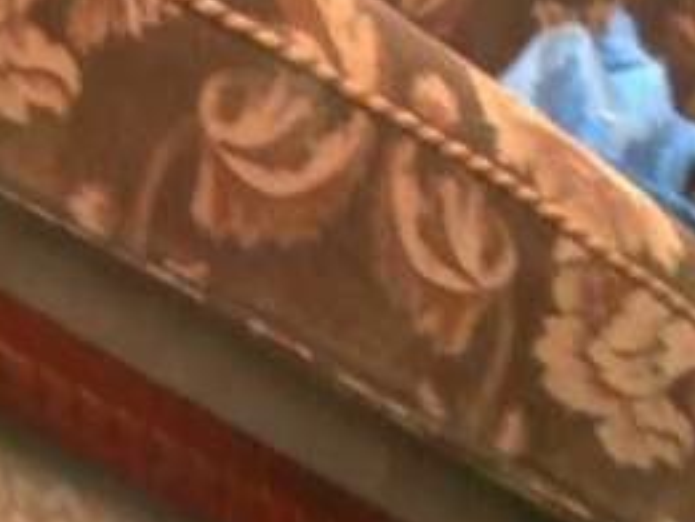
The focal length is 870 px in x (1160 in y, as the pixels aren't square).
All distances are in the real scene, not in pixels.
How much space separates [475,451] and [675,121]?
0.691 metres

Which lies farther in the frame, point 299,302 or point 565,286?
point 565,286

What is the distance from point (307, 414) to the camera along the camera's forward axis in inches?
33.45

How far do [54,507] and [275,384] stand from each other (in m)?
0.258

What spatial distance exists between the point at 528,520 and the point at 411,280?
0.309 m

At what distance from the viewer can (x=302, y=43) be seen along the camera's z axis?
697 mm

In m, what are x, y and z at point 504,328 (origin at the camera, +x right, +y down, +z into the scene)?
(0.129, 0.046, 0.784)

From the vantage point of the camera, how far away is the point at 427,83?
754 millimetres

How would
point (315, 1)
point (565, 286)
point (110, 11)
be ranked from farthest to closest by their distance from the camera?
point (565, 286) → point (315, 1) → point (110, 11)

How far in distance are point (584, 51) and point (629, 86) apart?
11.4 cm

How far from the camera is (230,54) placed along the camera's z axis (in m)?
0.669

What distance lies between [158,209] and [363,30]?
197 millimetres

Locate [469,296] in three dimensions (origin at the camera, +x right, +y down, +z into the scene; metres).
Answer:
(0.098, 0.025, 0.769)

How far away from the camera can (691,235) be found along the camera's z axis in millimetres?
918

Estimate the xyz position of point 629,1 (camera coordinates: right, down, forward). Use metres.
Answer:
(0.406, -0.283, 1.466)

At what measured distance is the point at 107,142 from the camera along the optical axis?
2.121 ft

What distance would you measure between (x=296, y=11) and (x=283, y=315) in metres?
0.178

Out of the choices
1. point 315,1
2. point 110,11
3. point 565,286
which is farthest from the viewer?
point 565,286

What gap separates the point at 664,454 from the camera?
2.825 feet

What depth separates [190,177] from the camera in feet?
2.208

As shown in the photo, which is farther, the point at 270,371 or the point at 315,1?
the point at 270,371

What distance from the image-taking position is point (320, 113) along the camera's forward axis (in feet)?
2.296
